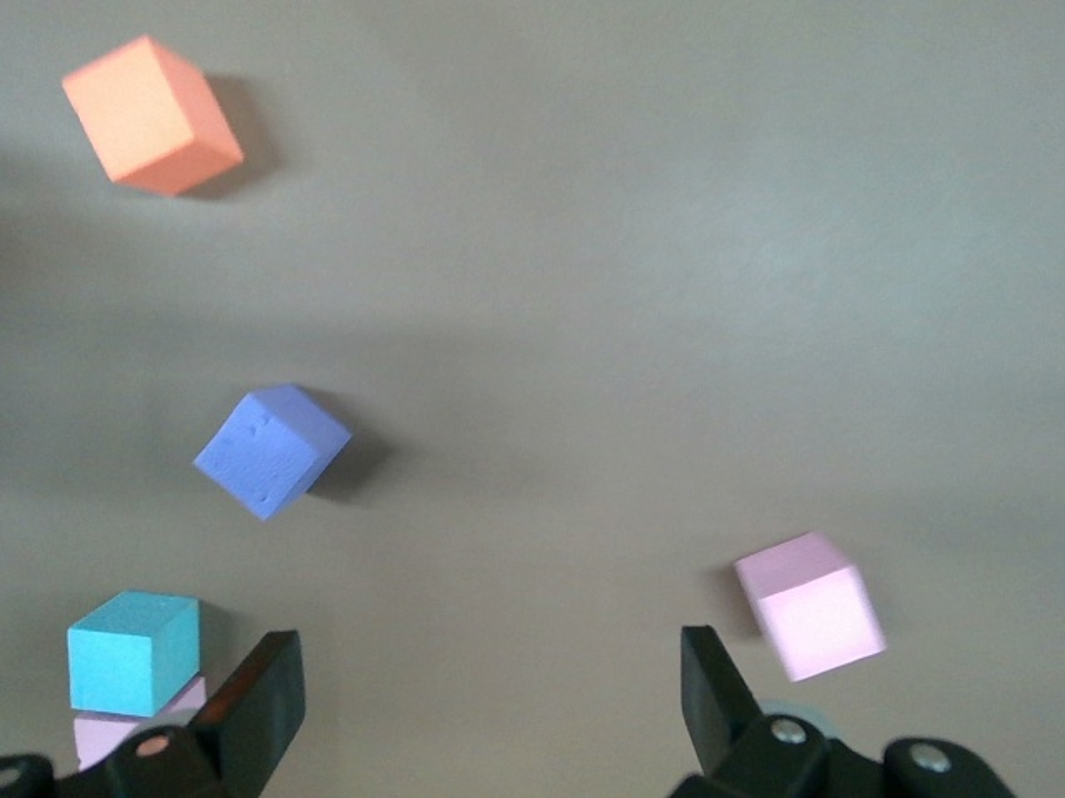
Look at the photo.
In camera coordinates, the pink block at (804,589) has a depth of 399 mm.
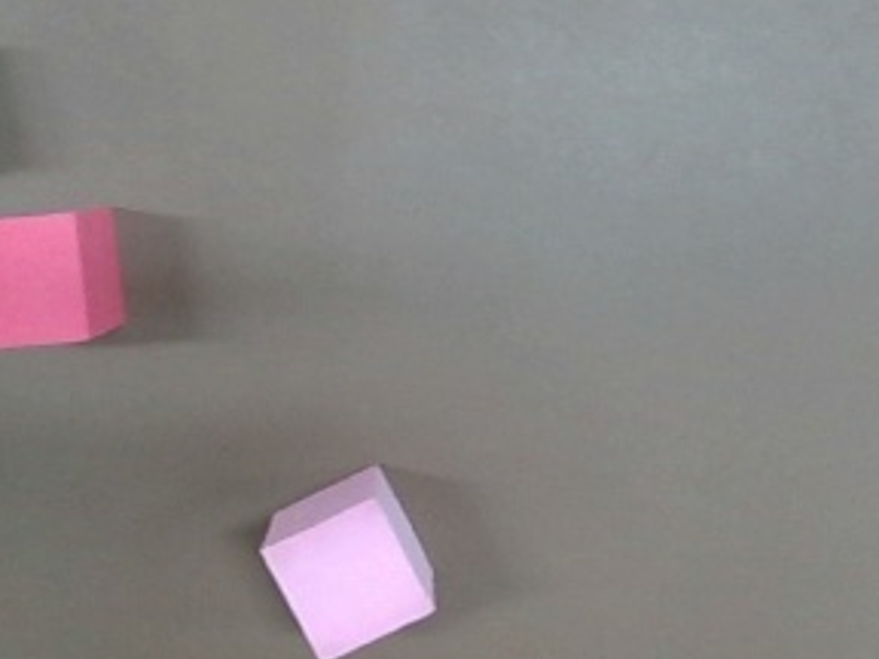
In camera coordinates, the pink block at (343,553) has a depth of 546 mm.
